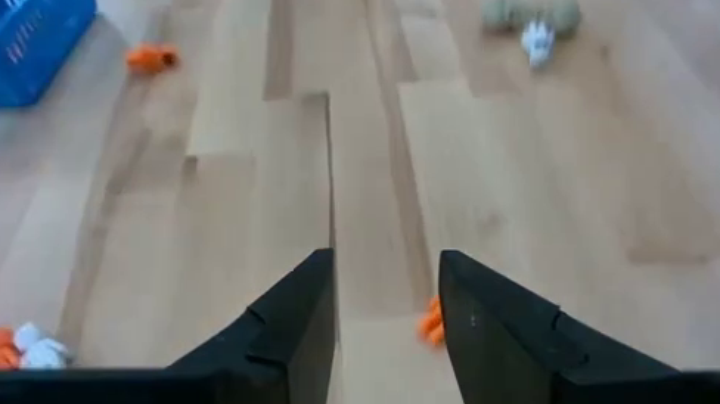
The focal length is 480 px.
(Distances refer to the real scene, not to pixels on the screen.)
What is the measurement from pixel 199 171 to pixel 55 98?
14.5cm

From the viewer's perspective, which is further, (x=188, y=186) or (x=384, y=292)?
(x=188, y=186)

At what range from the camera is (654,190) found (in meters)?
0.239

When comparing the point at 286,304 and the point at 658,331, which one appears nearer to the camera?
the point at 286,304

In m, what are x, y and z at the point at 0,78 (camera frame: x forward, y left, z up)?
(0.296, 0.232, 0.079)

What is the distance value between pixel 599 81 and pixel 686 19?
9.3 centimetres

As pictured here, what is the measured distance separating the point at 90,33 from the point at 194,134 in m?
0.170

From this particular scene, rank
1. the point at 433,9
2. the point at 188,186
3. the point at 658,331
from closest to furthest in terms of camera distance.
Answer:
the point at 658,331 → the point at 188,186 → the point at 433,9

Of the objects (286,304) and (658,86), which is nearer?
(286,304)

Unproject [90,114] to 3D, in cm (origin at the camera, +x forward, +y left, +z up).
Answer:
(31.0, 18.0, 5.8)

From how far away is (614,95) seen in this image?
0.282 meters

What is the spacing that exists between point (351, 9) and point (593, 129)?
196 mm

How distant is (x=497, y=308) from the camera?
7.7cm

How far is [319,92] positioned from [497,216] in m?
0.139

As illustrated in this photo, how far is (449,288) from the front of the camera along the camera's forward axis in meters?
0.097

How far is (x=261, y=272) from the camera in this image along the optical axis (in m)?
0.228

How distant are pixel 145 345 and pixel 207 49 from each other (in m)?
0.222

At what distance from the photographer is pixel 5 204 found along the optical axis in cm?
26.7

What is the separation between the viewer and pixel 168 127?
295mm

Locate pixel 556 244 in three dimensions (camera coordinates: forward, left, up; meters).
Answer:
(0.225, -0.091, -0.019)

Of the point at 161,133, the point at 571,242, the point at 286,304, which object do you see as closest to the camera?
the point at 286,304

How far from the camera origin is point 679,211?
23.1cm

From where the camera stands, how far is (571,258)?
0.723 ft
